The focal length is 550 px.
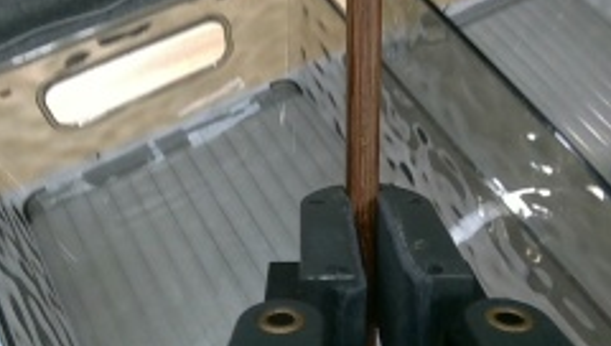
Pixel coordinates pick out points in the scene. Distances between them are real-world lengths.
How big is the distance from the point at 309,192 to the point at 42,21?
1.174 m

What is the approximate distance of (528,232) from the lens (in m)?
0.175

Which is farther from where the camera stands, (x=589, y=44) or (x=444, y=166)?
(x=589, y=44)

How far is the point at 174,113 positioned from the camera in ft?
0.897

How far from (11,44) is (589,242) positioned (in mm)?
1268

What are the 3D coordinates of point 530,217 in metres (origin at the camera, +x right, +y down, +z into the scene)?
(0.088, 0.017, 0.213)

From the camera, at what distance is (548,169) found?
0.200 m

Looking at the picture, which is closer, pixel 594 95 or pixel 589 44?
pixel 594 95

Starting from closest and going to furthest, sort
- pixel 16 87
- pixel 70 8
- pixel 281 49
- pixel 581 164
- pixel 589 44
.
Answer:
1. pixel 581 164
2. pixel 16 87
3. pixel 281 49
4. pixel 589 44
5. pixel 70 8

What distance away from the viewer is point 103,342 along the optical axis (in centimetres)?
22.6

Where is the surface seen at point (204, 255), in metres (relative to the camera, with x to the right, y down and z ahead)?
(-0.045, 0.037, 0.246)

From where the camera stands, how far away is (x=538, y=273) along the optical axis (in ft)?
0.584

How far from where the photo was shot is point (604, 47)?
0.318m

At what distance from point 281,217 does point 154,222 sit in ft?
0.192

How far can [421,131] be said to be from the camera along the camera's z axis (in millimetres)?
205

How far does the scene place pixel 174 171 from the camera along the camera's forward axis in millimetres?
268

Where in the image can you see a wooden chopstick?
[362, 41]

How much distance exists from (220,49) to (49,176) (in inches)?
3.96
